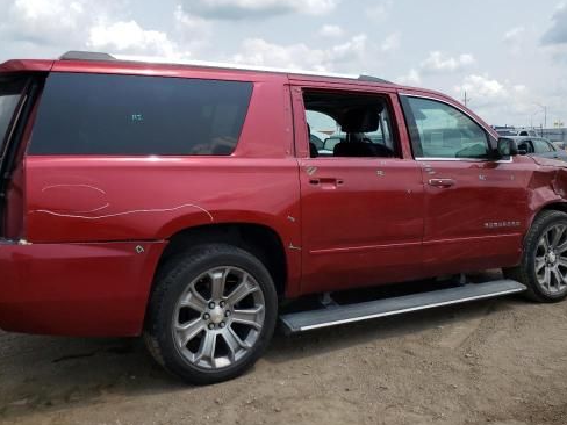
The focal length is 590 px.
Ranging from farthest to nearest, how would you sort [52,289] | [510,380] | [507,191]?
[507,191], [510,380], [52,289]

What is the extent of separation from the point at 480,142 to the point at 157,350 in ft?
10.0

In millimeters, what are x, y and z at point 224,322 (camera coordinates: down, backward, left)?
(645, -3445, 345)

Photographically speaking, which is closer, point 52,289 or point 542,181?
point 52,289

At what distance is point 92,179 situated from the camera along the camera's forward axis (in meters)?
2.94

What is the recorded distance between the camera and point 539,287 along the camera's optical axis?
4.99m

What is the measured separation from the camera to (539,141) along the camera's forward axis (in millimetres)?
18362

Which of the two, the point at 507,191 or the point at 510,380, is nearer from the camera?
the point at 510,380

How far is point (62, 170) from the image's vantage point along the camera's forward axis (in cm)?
288

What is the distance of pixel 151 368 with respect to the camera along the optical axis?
3658mm

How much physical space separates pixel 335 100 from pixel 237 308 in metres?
1.76

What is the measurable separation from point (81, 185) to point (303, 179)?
1352 millimetres

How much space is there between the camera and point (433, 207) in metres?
4.28

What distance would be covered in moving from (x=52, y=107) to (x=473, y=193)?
305 centimetres

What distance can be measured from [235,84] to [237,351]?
1.61m

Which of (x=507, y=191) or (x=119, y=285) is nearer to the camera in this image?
(x=119, y=285)

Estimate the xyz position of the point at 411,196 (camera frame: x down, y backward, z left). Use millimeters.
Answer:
(-109, -4150, -891)

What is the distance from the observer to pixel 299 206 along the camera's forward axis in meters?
3.61

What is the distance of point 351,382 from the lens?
11.4 feet

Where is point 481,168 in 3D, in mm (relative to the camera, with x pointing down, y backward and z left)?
(-334, -4608, -1518)

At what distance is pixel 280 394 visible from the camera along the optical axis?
3311 mm

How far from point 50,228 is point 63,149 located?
407 mm

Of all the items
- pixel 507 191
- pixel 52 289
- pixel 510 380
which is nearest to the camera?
pixel 52 289
